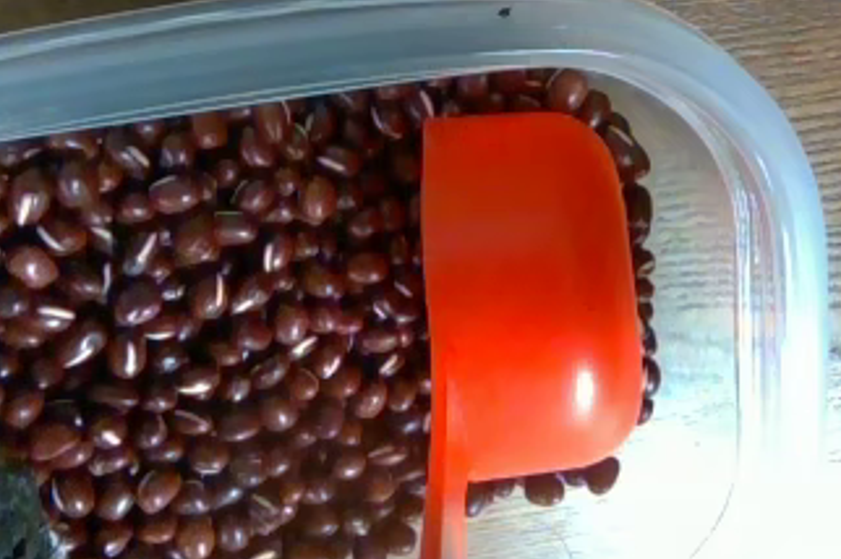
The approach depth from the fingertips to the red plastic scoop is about 4.0 centimetres.
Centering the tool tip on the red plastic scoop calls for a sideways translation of 0.9 centimetres right.
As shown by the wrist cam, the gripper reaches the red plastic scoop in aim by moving up.
